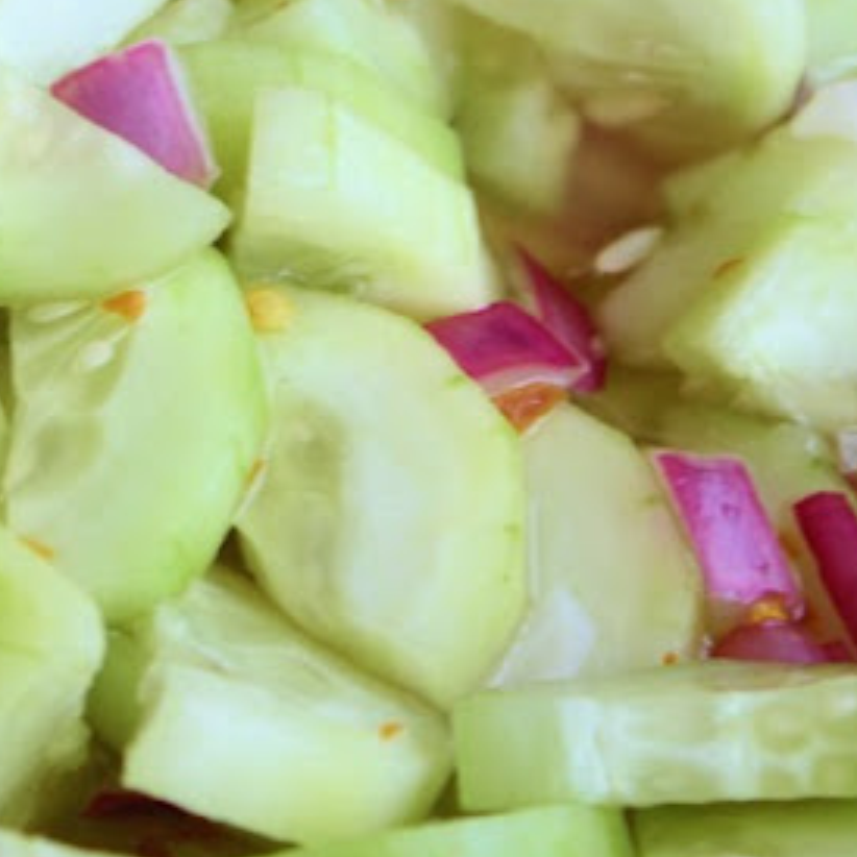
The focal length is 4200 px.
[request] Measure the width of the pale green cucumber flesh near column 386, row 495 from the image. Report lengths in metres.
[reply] I'd say 0.025 metres.
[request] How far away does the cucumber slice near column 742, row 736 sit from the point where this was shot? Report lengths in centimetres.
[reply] Roughly 34.0 centimetres.
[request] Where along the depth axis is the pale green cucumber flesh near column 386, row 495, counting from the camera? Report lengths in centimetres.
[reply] Looks like 35.6 centimetres.
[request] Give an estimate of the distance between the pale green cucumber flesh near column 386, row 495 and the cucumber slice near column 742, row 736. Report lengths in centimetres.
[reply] It comes to 3.7 centimetres.
